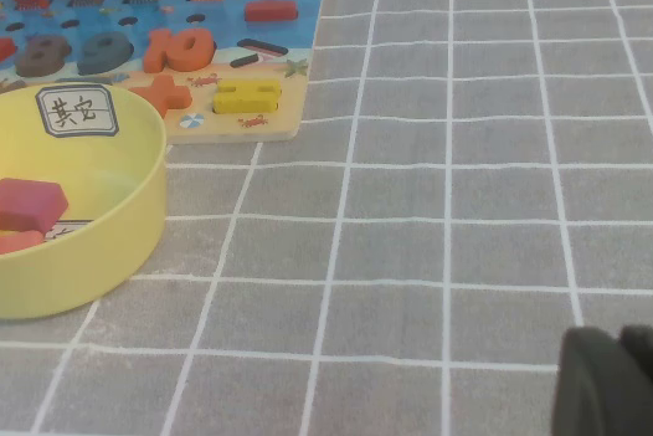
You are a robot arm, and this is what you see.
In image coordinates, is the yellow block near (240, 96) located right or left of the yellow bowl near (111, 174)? Right.
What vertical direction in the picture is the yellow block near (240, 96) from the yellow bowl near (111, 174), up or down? Up.
